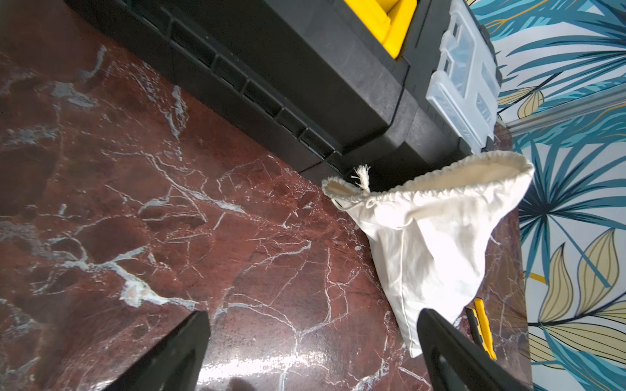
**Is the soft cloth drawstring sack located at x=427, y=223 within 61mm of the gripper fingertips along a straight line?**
no

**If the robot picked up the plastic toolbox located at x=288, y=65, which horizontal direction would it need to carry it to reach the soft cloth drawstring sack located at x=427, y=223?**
right

